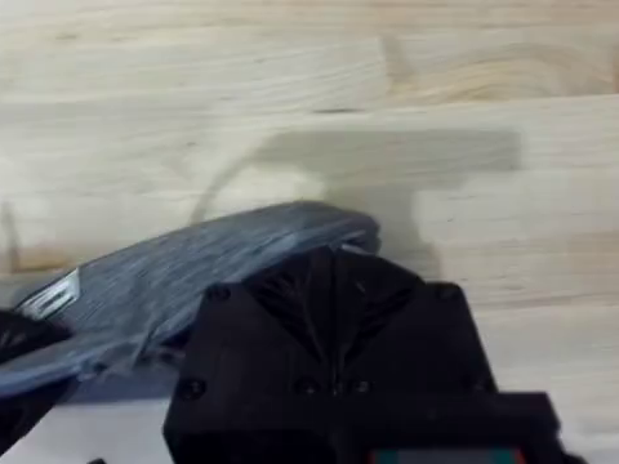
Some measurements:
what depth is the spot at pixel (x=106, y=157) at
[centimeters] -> 30.7
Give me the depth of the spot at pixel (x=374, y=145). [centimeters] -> 30.4
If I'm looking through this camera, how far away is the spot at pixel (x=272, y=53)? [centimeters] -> 30.1
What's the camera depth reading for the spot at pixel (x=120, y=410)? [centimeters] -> 31.6
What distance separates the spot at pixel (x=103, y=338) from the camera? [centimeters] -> 23.4
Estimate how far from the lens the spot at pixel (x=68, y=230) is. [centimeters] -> 31.0
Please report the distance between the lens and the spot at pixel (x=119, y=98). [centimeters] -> 30.4
